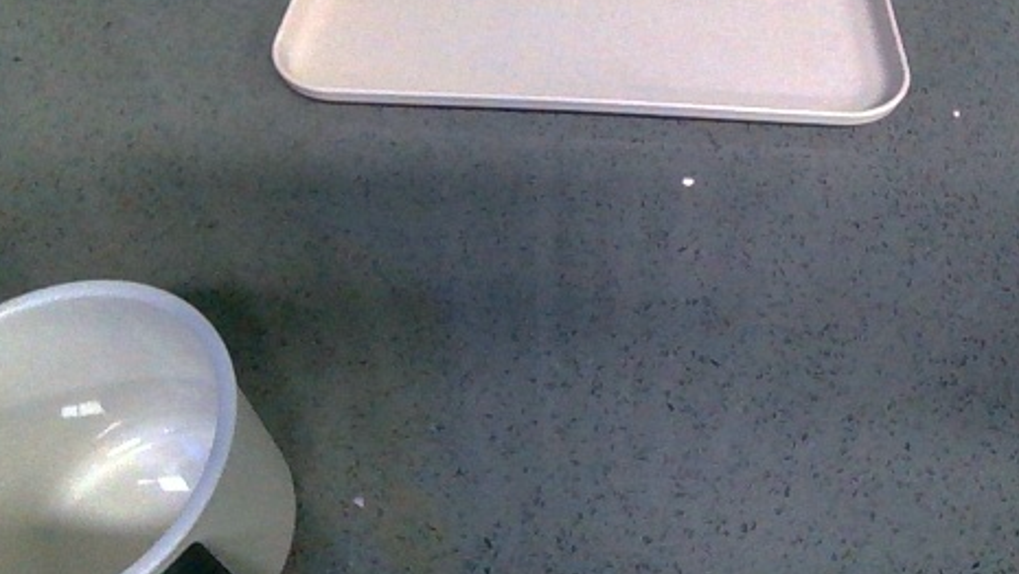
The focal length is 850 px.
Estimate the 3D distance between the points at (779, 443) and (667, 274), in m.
0.080
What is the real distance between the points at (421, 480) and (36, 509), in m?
0.128
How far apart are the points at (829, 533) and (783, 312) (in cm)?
8.7
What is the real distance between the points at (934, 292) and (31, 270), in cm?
37.4
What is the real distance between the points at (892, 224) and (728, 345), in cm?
10.4
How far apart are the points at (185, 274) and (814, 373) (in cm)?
25.7
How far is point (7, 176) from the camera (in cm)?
38.9
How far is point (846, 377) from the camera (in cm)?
33.0
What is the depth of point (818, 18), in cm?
45.8
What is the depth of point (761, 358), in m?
0.331
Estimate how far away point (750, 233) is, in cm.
37.2
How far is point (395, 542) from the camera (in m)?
0.289
